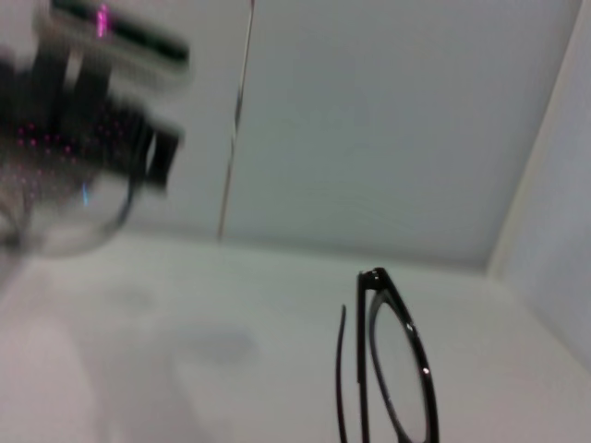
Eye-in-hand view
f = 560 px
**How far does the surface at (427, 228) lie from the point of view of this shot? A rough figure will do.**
84cm.

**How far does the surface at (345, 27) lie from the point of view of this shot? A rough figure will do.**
70cm.

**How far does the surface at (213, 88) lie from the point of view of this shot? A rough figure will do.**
70cm.

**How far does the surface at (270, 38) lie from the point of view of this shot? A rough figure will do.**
69cm.

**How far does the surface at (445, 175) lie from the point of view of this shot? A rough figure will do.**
80cm.

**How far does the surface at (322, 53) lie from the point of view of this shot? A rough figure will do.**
71cm.

